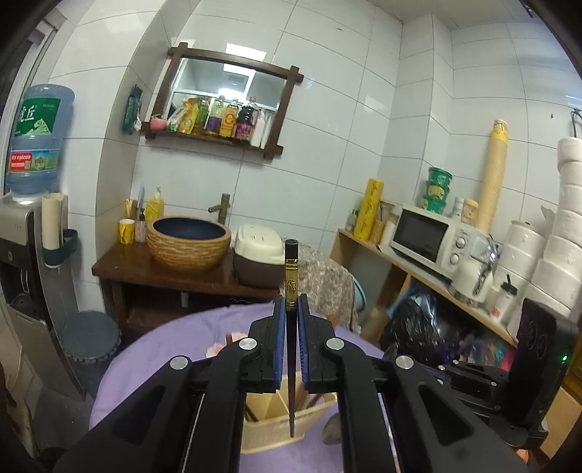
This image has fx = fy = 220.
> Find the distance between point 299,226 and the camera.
135.0 centimeters
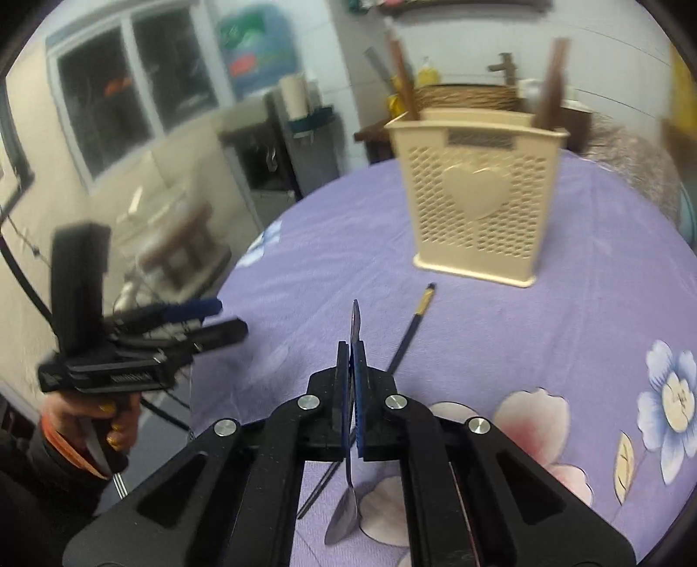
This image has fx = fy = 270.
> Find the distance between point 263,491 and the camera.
4.3 centimeters
